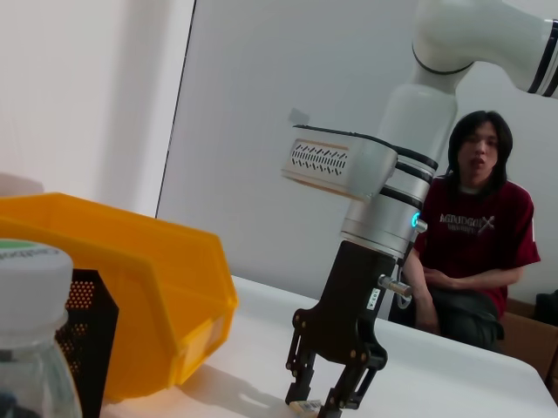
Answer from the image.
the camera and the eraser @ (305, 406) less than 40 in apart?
yes
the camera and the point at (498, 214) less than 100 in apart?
yes
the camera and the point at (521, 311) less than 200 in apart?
yes
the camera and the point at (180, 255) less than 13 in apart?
no
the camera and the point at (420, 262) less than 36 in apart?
no
